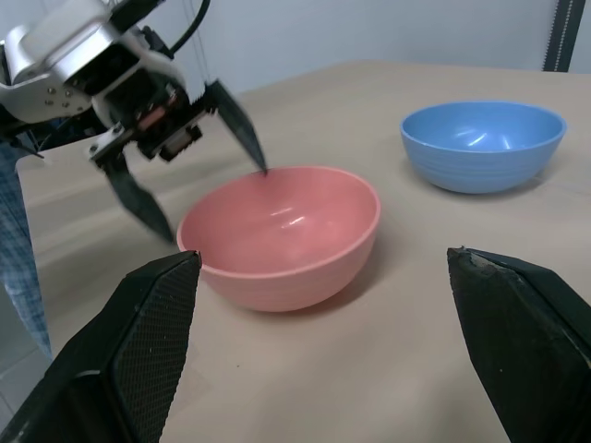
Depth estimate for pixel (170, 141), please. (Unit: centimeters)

Pixel (170, 141) sits about 26.3 centimeters away.

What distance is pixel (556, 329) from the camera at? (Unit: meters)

Depth: 0.060 meters.

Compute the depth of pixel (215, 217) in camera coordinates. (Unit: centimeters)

Approximately 26.6 centimeters.

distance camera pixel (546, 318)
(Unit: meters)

That's 0.063 meters.

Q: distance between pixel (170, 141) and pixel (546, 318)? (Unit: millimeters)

It's about 251 millimeters.

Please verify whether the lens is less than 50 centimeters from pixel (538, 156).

yes

